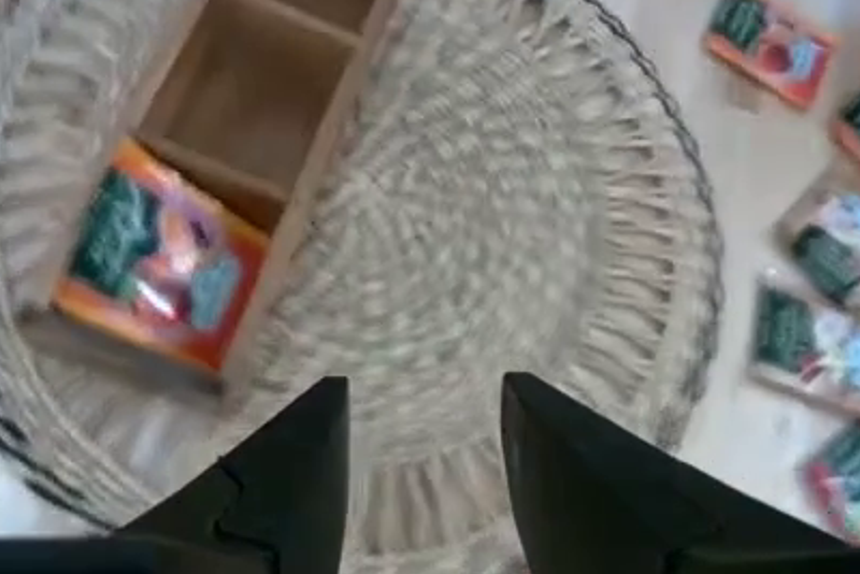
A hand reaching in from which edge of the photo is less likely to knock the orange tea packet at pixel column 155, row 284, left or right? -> Right.
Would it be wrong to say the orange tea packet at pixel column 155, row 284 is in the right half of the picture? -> Yes.
